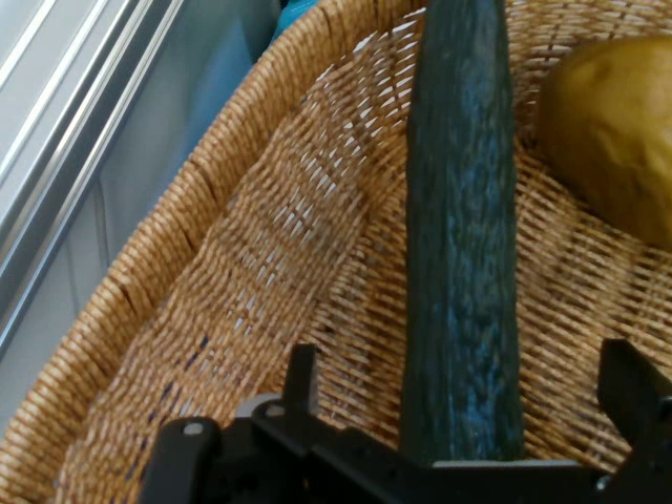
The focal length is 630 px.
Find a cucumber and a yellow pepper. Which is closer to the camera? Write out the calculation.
Cucumber: at (462, 242), depth ≈ 19.5 cm
Yellow pepper: at (620, 126), depth ≈ 21.7 cm
Comparison: 19.5 < 21.7
Answer: cucumber
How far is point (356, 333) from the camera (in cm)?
24.6
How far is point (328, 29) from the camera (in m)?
0.220
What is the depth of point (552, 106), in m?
0.238
